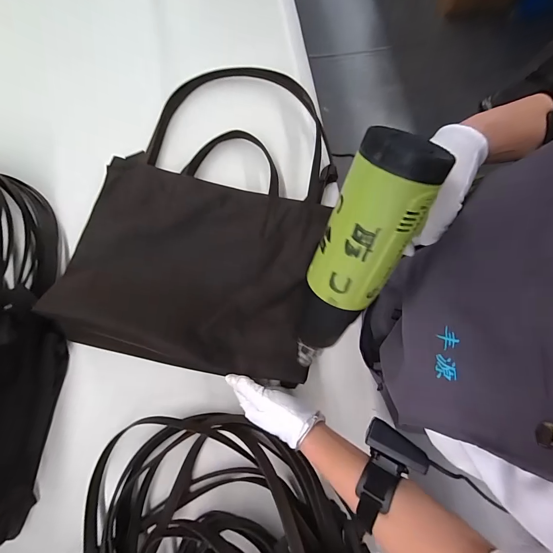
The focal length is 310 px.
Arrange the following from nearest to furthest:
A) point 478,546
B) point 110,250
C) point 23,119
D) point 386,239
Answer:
point 386,239
point 478,546
point 110,250
point 23,119

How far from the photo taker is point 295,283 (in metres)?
0.47

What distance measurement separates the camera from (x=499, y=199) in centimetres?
25.3

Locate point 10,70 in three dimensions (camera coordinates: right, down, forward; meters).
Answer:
(-0.595, -0.461, 0.702)

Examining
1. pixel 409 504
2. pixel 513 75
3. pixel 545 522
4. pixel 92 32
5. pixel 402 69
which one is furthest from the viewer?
pixel 402 69

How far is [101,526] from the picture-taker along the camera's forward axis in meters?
0.43

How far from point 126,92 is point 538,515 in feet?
3.21

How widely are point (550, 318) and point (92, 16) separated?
2.838ft

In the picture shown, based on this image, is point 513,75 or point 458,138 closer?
point 458,138

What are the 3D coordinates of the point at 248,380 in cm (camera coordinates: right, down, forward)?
(-3.8, 13.7, 41.4)

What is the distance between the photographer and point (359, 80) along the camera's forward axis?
4.781 feet

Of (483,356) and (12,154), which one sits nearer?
(483,356)

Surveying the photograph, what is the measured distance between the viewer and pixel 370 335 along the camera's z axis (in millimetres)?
449

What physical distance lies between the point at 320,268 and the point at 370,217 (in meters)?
0.07

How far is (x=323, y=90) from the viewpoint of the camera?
1.44 meters

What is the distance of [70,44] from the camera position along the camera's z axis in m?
0.67

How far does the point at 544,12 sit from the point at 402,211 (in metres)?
1.86

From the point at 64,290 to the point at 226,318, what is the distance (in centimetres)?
22.2

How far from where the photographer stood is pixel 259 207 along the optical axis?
0.49 metres

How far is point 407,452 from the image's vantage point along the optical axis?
352 mm

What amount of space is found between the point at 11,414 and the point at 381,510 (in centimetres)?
47.8

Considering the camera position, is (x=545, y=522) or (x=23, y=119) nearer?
(x=545, y=522)

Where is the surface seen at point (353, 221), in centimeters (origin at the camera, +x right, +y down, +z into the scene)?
(6.2, -4.4, 25.4)
